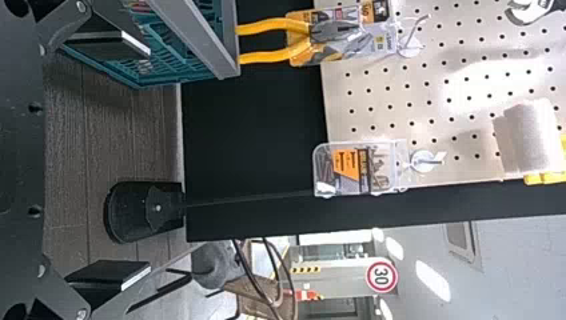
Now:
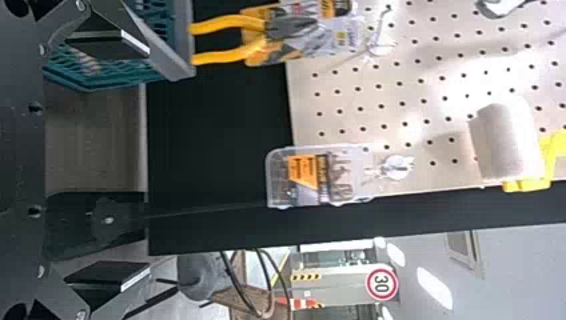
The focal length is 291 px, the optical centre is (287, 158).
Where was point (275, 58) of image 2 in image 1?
[317, 59]
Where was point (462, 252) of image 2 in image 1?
[461, 246]
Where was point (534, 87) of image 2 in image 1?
[552, 88]
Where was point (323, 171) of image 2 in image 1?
[364, 164]
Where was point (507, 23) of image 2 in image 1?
[529, 28]
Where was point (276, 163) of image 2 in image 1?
[322, 156]
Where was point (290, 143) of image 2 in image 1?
[325, 138]
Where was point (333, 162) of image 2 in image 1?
[372, 155]
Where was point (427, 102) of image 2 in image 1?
[452, 101]
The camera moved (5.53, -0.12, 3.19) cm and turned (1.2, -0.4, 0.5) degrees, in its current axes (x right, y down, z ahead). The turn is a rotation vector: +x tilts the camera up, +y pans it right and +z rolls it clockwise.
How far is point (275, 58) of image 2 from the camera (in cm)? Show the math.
Match in image 1: (317, 59)
Lens distortion: small
Corrected for the turn = (317, 59) rotated by (-1.2, 0.4, -0.5) degrees = (318, 65)
Parallax in x = 318 - 275 = 43 px
Pixels from centre = 318 - 287 = 31 px
Depth = (focal length * move right - pixels from centre * move ahead) / parallax = (291 * 5.53 - 31 * 3.19) / 43 = (1609.23 - 98.89) / 43 = 1510.34 / 43 = 35.1 cm
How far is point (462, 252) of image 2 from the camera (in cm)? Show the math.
Match in image 1: (461, 246)
Lens distortion: small
Corrected for the turn = (461, 246) rotated by (-1.2, 0.4, -0.5) degrees = (466, 252)
Parallax in x = 466 - 462 = 4 px, too small to triangulate
Estimated depth: about 335.7 cm
